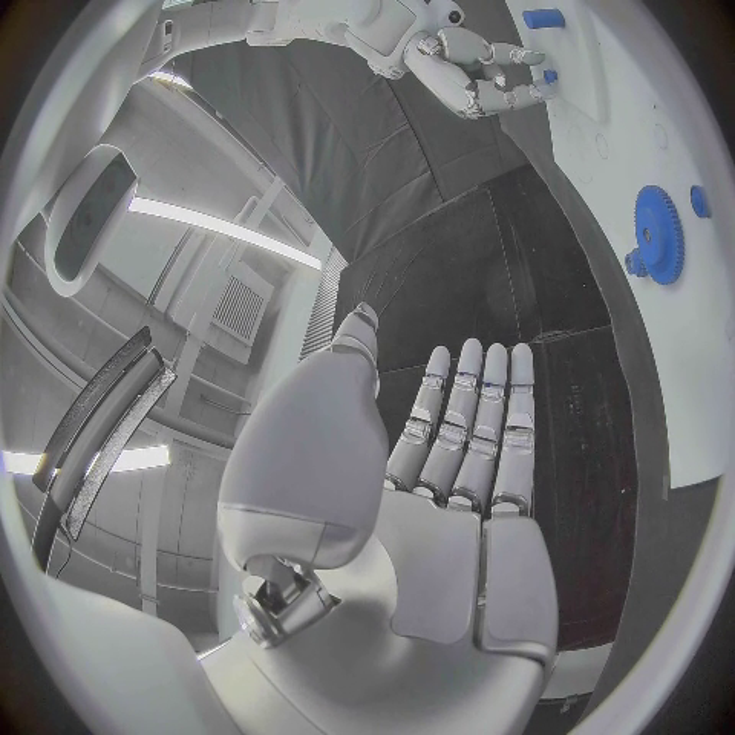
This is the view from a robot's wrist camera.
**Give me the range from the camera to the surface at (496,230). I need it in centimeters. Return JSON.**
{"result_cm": 71.6}

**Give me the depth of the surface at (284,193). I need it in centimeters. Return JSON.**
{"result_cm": 205.4}

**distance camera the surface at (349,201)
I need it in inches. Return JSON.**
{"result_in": 43.1}

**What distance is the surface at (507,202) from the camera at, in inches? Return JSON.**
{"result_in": 27.4}

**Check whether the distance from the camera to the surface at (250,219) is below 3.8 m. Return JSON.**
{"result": true}

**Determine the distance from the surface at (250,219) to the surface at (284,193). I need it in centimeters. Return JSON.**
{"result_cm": 51.7}

